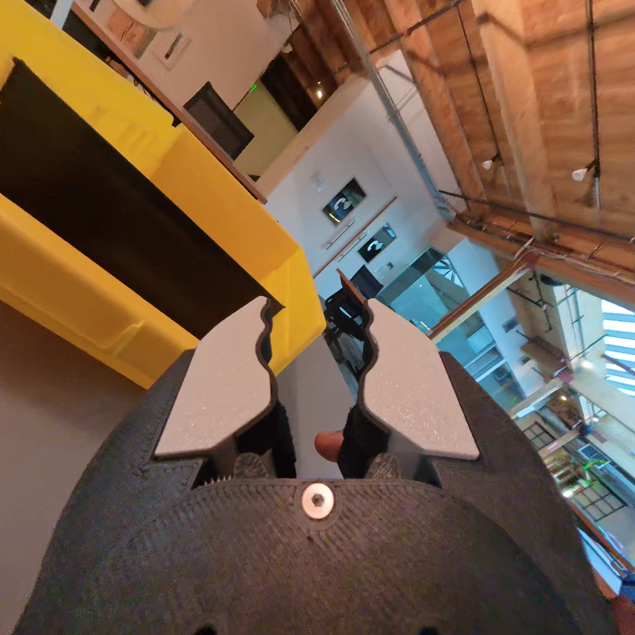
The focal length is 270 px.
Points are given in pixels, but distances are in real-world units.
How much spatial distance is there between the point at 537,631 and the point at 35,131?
26.3 cm

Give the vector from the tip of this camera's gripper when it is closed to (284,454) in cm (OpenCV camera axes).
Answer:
(-2.3, 10.9, 5.0)

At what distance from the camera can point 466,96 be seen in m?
3.49

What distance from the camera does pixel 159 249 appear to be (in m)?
0.18

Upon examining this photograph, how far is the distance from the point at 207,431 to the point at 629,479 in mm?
7693

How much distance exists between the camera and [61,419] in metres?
0.11

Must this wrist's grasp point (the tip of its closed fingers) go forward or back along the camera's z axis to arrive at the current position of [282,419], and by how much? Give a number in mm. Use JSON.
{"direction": "forward", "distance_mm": 68}

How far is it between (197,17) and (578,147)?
6.46m

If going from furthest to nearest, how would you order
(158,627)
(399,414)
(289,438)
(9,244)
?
(289,438), (9,244), (399,414), (158,627)

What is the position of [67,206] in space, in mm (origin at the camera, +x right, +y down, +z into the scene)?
(-154, -69, 164)

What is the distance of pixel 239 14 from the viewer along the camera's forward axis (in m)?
4.97

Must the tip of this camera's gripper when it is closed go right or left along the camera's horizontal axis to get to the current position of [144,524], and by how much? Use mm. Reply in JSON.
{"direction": "left", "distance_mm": 30}

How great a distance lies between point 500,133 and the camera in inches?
137.32

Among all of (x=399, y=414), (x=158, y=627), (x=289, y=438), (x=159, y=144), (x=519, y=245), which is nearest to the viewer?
(x=158, y=627)

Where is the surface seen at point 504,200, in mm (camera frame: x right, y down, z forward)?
(3097, -1940, 4420)

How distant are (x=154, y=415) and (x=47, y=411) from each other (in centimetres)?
8.4

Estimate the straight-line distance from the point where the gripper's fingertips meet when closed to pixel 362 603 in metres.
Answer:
0.12

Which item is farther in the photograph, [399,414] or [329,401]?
[329,401]

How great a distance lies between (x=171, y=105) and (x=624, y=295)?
15.311 feet

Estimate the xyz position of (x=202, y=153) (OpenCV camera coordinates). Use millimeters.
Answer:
(-140, -200, 325)

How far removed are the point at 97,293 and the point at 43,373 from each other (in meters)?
0.05

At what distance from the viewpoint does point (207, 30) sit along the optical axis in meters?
4.96

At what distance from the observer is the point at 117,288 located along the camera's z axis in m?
0.12

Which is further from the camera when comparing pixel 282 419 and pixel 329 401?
pixel 329 401

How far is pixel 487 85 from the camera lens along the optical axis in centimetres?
315.0

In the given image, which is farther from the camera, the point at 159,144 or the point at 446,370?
the point at 159,144

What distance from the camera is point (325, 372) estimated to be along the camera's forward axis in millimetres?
414
